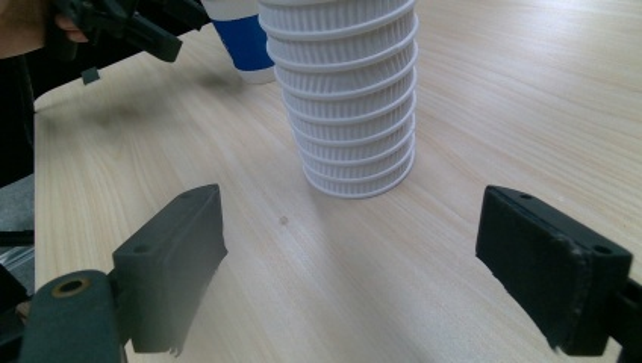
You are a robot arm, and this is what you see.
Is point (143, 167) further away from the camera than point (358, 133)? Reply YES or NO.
YES.
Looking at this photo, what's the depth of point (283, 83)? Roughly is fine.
Point (283, 83) sits about 171 millimetres away.
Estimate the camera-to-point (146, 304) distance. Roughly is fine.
66 millimetres from the camera.
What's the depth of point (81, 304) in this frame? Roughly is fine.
It's about 55 millimetres away.
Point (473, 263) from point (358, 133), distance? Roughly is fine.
Somewhere around 89 millimetres.
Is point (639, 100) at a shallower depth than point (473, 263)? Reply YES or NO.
NO.
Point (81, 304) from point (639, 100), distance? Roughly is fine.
I'd say 321 millimetres.
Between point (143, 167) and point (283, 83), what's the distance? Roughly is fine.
Looks like 173 millimetres.
